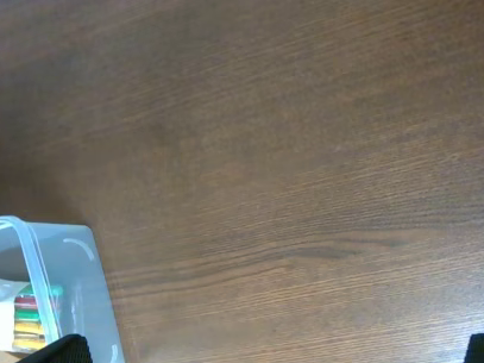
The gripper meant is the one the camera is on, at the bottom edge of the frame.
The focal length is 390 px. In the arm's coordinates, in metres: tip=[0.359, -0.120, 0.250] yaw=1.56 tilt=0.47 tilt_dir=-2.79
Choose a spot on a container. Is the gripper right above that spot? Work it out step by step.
Container: at (66, 268)
Where the gripper would land: (325, 254)
Gap right in the picture ≈ -0.221 m
Gap up in the picture ≈ -0.011 m
Picture right, in the arm's axes = (cos(yaw), sin(yaw)) = (cos(1.56), sin(1.56)) = (0.011, 1.000)
Picture up, in the arm's axes = (-sin(yaw), cos(yaw)) = (-1.000, 0.011)
Move = gap right × picture right + gap up × picture up = -0.221 × (0.011, 1.000) + (-0.011) × (-1.000, 0.011) = (0.009, -0.221) m
Target = tip + move = (0.359, -0.120) + (0.009, -0.221) = (0.368, -0.341) m
Length of the move = √(0.009² + (-0.221)²) = 0.221 m
Lined up (within 0.02 m)? 0.221 ≥ 0.02, so no
